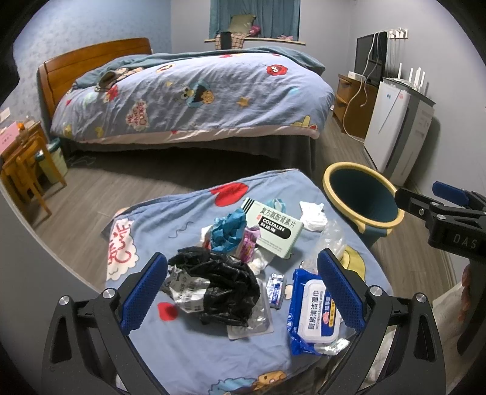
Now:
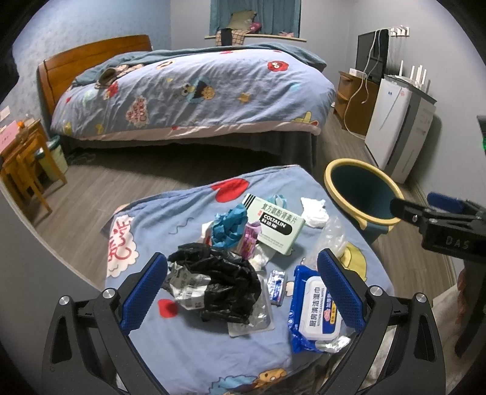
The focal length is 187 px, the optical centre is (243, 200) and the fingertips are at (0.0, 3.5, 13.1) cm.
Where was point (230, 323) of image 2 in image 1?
[229, 326]
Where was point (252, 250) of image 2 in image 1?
[251, 254]
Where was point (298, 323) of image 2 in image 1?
[297, 326]
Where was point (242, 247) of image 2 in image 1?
[241, 251]
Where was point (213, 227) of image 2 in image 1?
[213, 231]
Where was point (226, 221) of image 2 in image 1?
[225, 225]
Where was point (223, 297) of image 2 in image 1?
[222, 300]
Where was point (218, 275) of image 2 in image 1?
[218, 279]
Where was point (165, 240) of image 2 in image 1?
[165, 243]
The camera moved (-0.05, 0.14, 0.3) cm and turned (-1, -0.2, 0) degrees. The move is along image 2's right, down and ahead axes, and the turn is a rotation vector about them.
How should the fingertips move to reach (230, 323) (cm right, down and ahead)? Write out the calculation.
Same point in image 1: (229, 326)
Lens distortion: too large to triangulate
Depth ≈ 23.0 cm
Right of the camera ≈ -1.9 cm
Down from the camera ≈ 17.9 cm
Offset = (right, down, depth) - fingertips = (-1.9, 17.9, 23.0) - (0.0, 3.5, 13.1) = (-1.9, 14.4, 9.9) cm
Would closing now pinch that exact spot? no
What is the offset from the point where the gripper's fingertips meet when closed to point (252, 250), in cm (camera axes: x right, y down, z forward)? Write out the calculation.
Same point in image 1: (251, 254)
Lens distortion: small
Corrected for the turn = (251, 254) rotated by (1, 0.2, 0) degrees = (252, 250)
Disparity in x = 252 - 252 = 0 px, too small to triangulate
Depth ≈ 29.3 cm
Right of the camera ≈ 1.6 cm
Down from the camera ≈ 8.0 cm
Offset = (right, down, depth) - fingertips = (1.6, 8.0, 29.3) - (0.0, 3.5, 13.1) = (1.6, 4.5, 16.2) cm
Would closing now pinch that exact spot? no
